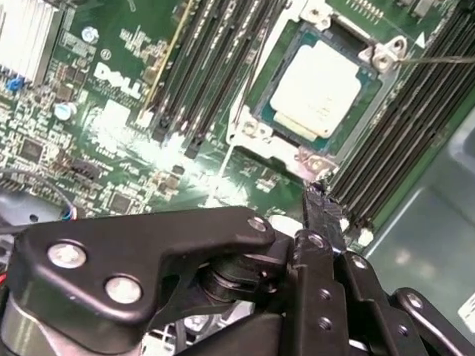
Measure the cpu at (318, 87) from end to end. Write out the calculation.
Physical size ≈ 4.9 cm
Edge pixels: (292, 131), (339, 54)
Size in pixels = √((339 − 292)² + (131 − 54)²) = 90 px
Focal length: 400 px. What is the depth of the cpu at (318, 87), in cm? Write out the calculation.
Distance from the camera = focal length × physical size / size in pixels = 400 × 4.9 / 90 = 21.8 cm
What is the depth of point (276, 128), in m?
0.237
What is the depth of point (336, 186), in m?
0.261
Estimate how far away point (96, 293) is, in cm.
6.6
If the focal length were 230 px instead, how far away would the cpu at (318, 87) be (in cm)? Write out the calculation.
Distance from the camera = focal length × physical size / size in pixels = 230 × 4.9 / 90 = 12.5 cm
